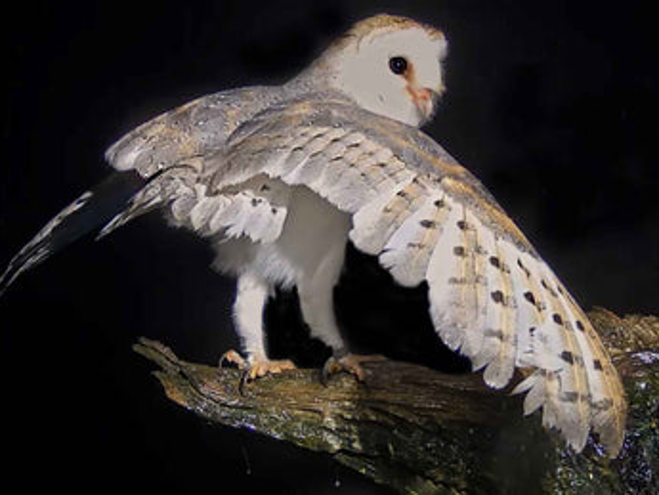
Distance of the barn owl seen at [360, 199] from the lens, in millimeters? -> 1018 millimeters
